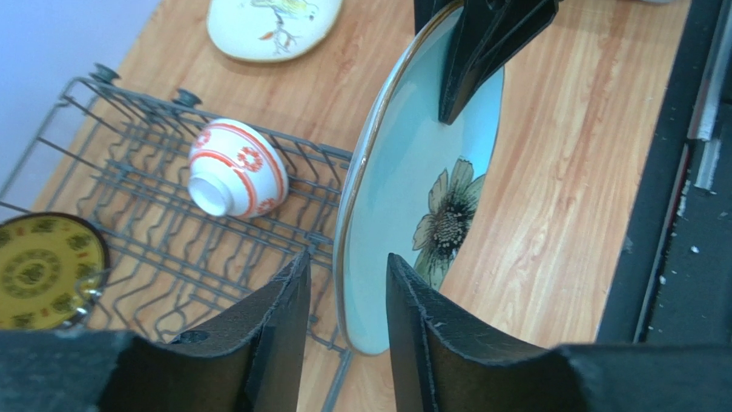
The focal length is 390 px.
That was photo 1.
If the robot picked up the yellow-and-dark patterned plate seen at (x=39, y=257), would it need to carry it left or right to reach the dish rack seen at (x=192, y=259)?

right

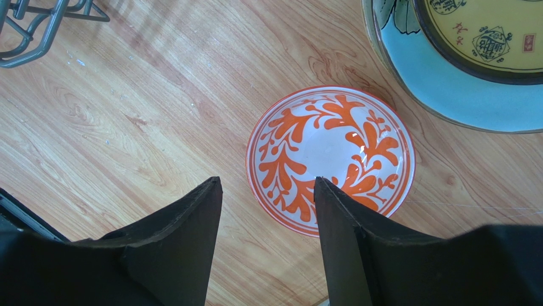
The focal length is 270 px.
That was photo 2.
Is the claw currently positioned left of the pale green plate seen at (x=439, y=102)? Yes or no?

yes

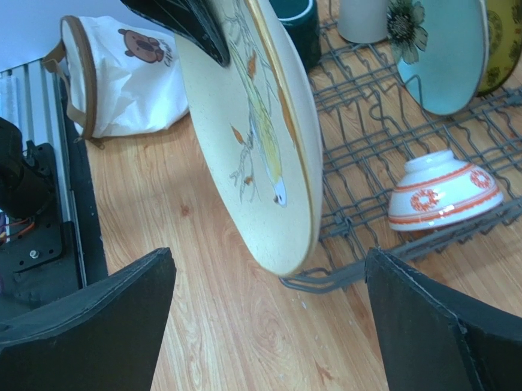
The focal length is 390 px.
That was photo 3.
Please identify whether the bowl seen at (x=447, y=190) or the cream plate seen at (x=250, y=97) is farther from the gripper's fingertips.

bowl

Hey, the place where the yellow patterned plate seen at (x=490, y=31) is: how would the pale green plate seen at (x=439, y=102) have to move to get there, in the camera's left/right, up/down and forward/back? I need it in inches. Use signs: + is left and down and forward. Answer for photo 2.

-1.0, -1.7, -0.5

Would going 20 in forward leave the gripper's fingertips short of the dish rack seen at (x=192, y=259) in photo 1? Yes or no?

no

